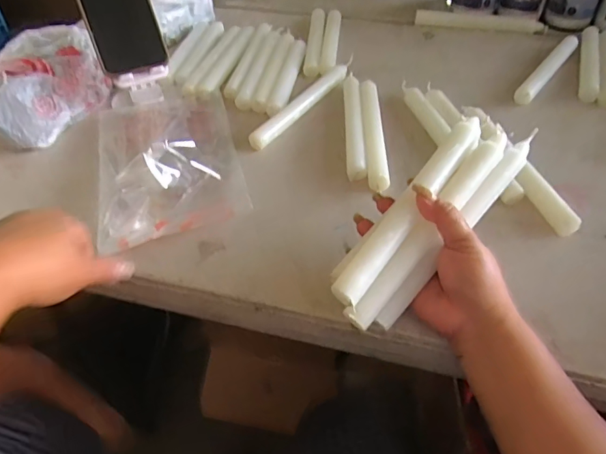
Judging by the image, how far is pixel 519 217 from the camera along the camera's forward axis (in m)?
0.464

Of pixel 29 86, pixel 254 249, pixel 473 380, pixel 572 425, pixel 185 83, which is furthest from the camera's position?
pixel 185 83

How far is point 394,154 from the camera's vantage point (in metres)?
0.523

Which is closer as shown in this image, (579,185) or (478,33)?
(579,185)

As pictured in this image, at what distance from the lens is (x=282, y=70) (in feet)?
2.185

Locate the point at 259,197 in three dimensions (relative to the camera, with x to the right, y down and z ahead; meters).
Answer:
(-0.045, -0.031, 0.486)

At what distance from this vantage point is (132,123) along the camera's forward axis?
0.608m

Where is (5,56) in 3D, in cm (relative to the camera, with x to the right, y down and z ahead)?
(-38.6, -22.2, 61.5)

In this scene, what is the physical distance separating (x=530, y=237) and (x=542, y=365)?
158mm

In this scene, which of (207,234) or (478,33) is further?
(478,33)

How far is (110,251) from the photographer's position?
0.453m

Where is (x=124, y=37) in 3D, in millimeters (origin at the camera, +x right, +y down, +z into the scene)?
(-219, -234, 580)

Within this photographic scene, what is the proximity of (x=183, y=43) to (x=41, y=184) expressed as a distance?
0.360 m

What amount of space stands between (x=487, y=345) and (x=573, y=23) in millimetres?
666

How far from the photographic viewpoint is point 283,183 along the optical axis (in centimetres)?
51.0

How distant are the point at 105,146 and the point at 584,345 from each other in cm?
54.2

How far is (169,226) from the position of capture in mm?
465

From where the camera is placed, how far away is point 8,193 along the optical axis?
54.0 centimetres

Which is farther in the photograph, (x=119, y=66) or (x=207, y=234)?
(x=119, y=66)

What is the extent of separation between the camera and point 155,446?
3.330 feet

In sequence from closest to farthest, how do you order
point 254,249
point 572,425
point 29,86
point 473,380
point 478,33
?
point 572,425, point 473,380, point 254,249, point 29,86, point 478,33

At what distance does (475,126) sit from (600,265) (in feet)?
0.556

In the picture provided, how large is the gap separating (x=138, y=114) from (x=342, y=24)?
0.383 metres
